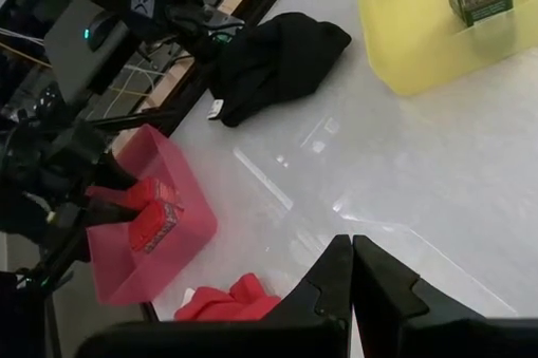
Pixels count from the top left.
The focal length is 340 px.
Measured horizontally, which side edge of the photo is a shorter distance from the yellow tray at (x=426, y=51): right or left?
right
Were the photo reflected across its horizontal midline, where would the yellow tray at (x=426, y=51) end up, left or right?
right
